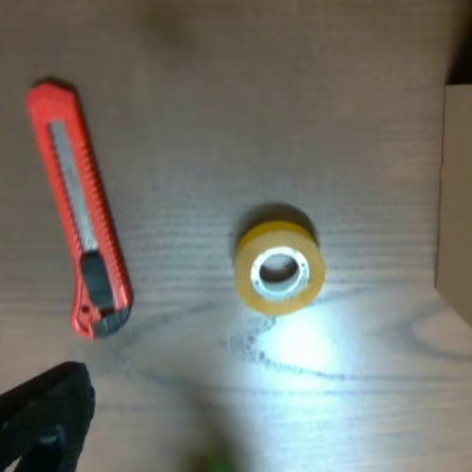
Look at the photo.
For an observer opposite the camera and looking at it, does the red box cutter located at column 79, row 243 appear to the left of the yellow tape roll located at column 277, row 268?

no

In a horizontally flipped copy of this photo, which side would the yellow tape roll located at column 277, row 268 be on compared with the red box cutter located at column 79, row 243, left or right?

left

